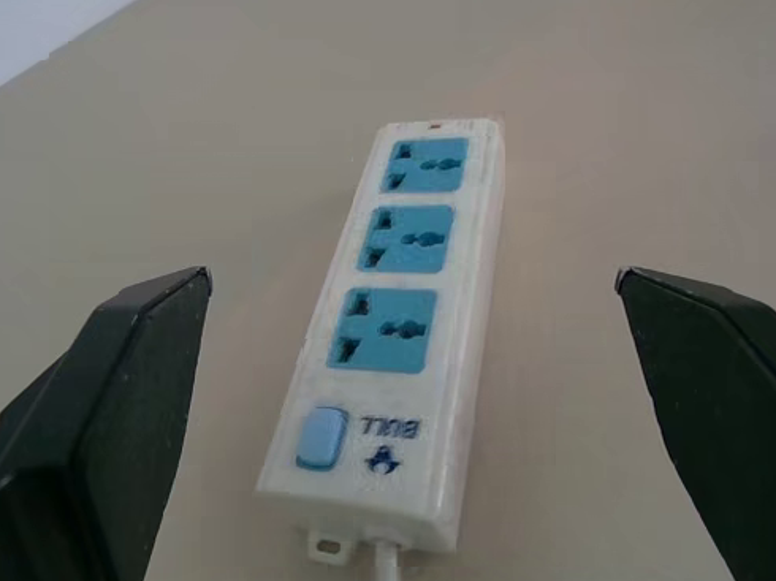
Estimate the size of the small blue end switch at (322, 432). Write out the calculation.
Real size ≈ 1.8 cm
Edges: (313, 469), (329, 407)
Size in pixels = √((329 − 313)² + (469 − 407)²) = 64 px
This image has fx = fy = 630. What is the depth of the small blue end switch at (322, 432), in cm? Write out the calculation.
Depth = focal length × real size ÷ size in pixels = 630 × 1.8 ÷ 64 = 17.7 cm
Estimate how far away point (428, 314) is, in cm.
20.2
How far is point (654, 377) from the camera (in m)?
0.09
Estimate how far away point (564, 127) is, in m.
0.29
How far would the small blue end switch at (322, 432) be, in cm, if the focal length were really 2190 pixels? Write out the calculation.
Depth = focal length × real size ÷ size in pixels = 2190 × 1.8 ÷ 64 = 61.6 cm
